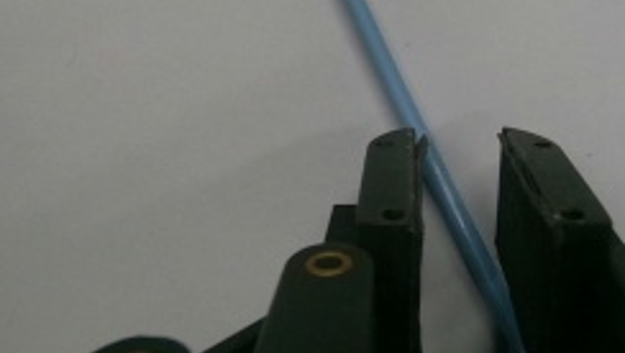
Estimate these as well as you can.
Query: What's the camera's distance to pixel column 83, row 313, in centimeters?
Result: 11.3 cm
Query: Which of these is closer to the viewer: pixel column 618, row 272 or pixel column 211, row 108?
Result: pixel column 618, row 272
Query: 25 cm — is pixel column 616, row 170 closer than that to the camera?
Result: yes
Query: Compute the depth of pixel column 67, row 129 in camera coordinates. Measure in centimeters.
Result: 12.5 cm
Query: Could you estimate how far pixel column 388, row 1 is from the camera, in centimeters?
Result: 12.5 cm
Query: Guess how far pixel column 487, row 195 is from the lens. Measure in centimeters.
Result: 10.8 cm
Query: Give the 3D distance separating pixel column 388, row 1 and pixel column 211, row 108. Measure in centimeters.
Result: 4.6 cm
